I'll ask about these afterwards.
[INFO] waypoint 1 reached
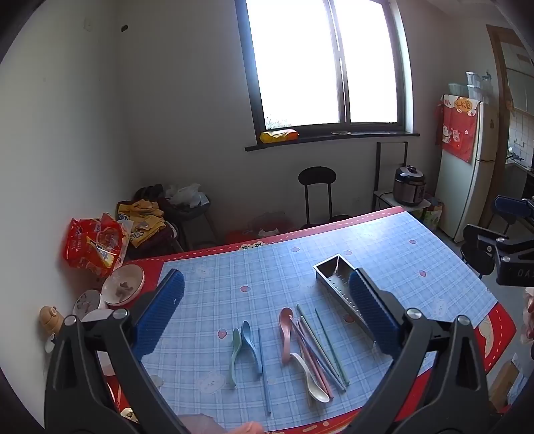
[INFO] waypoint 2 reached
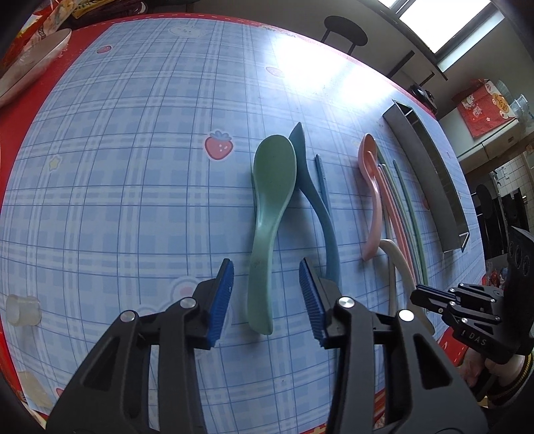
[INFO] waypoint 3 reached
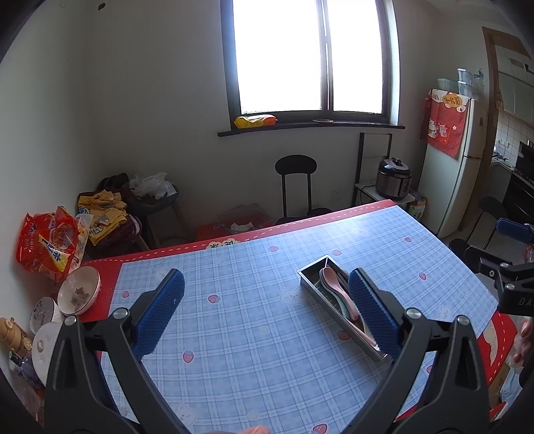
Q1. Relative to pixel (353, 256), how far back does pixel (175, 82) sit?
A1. 37 cm

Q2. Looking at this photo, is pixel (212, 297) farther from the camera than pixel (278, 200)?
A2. no

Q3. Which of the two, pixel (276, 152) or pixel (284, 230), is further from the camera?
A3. pixel (276, 152)

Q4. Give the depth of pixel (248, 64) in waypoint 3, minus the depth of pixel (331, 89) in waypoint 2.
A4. 78 cm

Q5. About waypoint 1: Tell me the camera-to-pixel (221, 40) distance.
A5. 93 cm

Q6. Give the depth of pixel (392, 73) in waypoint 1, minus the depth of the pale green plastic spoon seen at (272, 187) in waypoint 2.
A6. 111 cm

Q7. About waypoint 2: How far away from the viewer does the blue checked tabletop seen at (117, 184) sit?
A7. 12 cm

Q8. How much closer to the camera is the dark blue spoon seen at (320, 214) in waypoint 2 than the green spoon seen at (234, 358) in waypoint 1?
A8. 22 cm

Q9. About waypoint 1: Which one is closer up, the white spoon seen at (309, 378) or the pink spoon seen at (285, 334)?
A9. the white spoon

